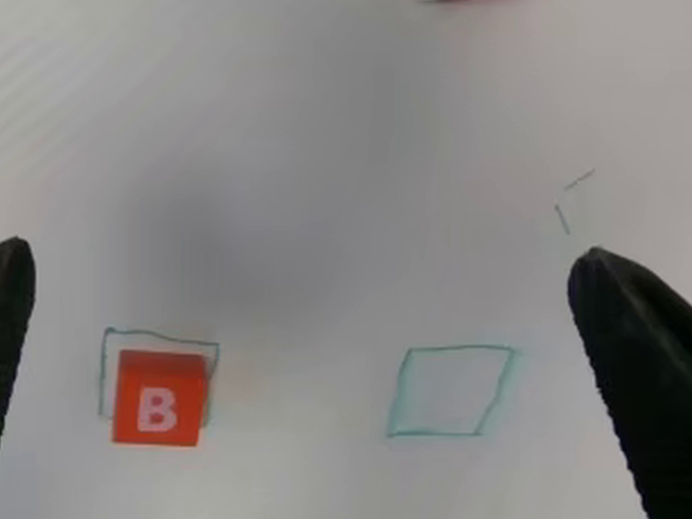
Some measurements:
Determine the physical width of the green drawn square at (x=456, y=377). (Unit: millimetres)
44
